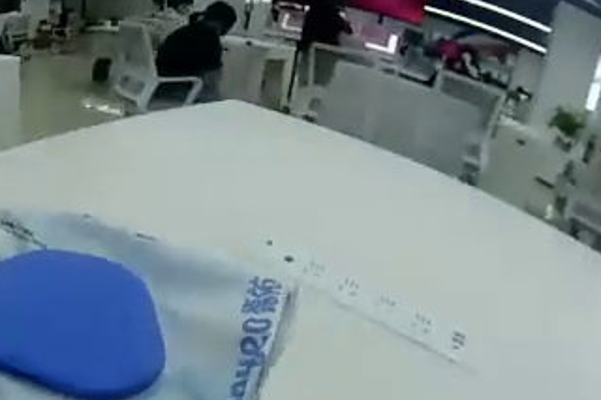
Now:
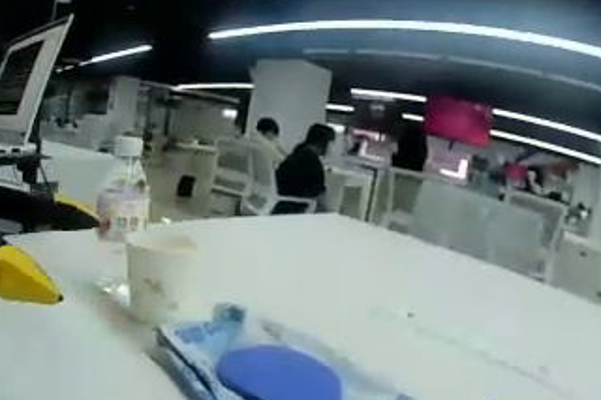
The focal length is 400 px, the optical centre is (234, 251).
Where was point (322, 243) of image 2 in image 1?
[206, 144]
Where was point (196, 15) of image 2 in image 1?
out of view
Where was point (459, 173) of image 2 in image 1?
[388, 48]
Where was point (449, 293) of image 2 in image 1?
[354, 210]
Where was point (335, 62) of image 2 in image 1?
out of view
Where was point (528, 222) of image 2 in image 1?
[461, 109]
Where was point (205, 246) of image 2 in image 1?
[58, 172]
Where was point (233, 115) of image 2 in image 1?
out of view
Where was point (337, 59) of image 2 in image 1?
out of view
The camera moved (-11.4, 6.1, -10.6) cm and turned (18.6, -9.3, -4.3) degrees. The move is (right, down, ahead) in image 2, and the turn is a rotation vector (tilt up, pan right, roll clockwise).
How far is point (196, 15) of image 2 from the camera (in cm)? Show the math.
Same point in image 1: out of view, so can't triangulate
Depth by eye ≈ 458.2 cm
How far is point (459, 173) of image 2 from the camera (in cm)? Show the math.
Same point in image 1: (388, 48)
Lens distortion: too large to triangulate
Depth by eye ≈ 301.8 cm
